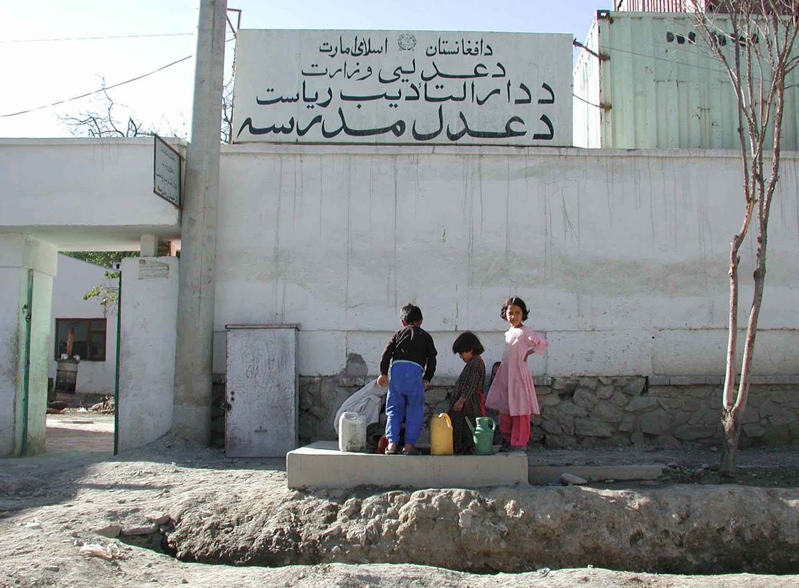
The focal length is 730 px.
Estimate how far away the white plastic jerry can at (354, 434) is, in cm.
557.4
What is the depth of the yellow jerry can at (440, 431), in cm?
544.1
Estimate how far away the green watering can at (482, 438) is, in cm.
544.5
